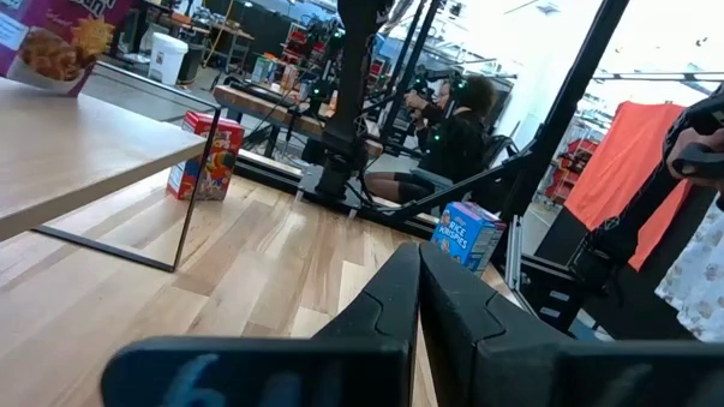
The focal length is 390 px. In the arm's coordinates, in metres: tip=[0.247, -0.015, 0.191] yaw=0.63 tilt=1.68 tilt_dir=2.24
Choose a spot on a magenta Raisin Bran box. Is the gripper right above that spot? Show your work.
Magenta Raisin Bran box: at (63, 11)
Going straight down, the gripper lands: below the image
Offset right in the image ≈ -0.273 m
Offset up in the image ≈ 0.206 m
Image right, in the arm's axes = (cos(yaw), sin(yaw)) = (cos(0.63), sin(0.63)) = (0.808, 0.589)
Image up, in the arm's axes = (-sin(yaw), cos(yaw)) = (-0.589, 0.808)
Move = offset right · image right + offset up · image up = -0.273 · (0.808, 0.589) + 0.206 · (-0.589, 0.808) = (-0.342, 0.006) m
New position = tip + move = (0.247, -0.015) + (-0.342, 0.006) = (-0.095, -0.009) m
Length of the move = √((-0.342)² + 0.006²) = 0.342 m
Lined up (within 0.02 m)? 0.342 ≥ 0.02, so no
